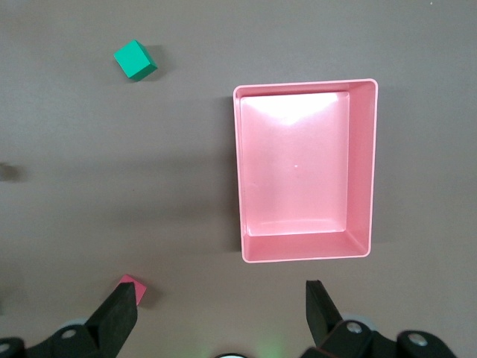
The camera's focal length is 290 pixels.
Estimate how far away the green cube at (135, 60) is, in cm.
52.2
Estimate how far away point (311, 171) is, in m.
0.607
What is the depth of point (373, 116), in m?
0.492
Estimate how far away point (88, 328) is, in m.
0.111
